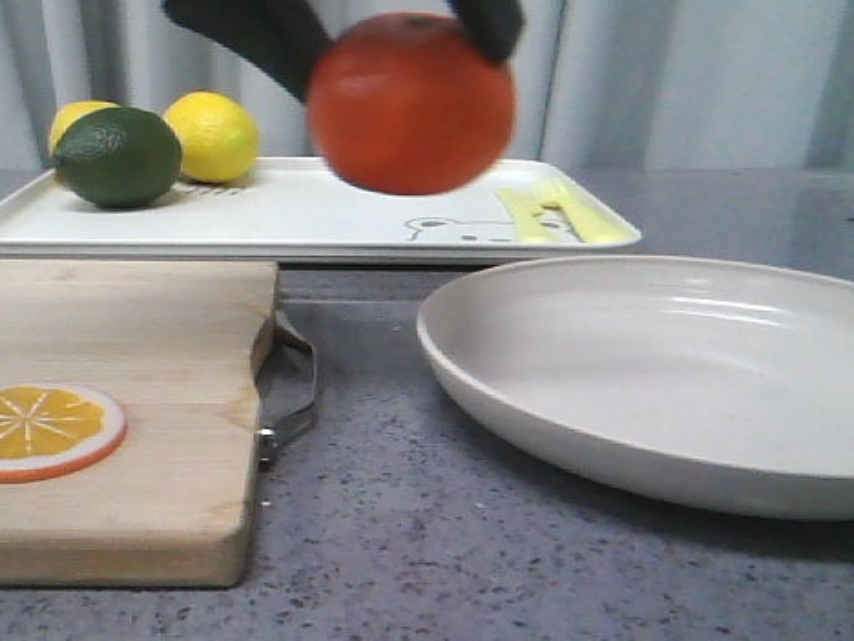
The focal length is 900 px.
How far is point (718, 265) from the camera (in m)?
0.39
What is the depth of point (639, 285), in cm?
39.7
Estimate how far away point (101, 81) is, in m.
0.83
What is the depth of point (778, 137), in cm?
76.2
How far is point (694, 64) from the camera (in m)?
0.78
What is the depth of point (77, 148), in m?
0.56
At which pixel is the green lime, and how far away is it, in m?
(106, 157), 0.565 m
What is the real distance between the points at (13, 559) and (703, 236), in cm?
76.4
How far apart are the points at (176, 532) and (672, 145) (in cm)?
74.1
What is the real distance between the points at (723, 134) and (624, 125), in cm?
8.4
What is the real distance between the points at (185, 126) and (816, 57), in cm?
52.2
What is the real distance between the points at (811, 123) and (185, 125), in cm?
53.0
